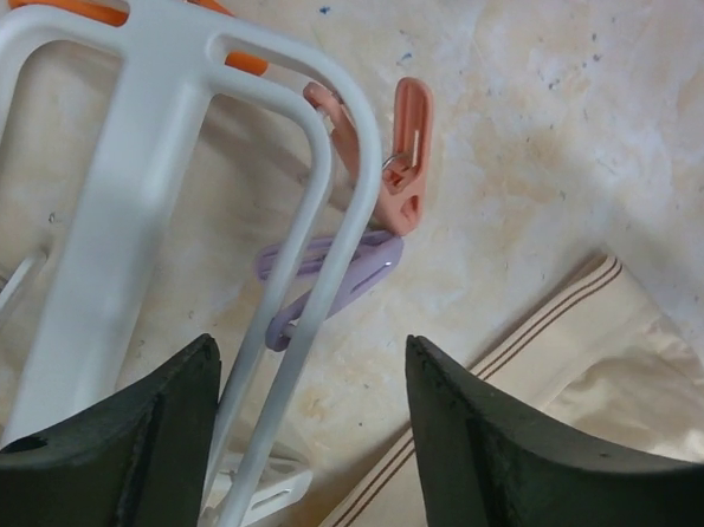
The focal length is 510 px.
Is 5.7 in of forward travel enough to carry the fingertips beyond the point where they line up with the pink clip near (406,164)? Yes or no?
Yes.
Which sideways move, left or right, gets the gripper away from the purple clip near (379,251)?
Left.
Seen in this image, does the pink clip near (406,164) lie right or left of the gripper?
Right.
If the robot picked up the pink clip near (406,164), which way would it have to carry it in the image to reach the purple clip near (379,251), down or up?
Down.
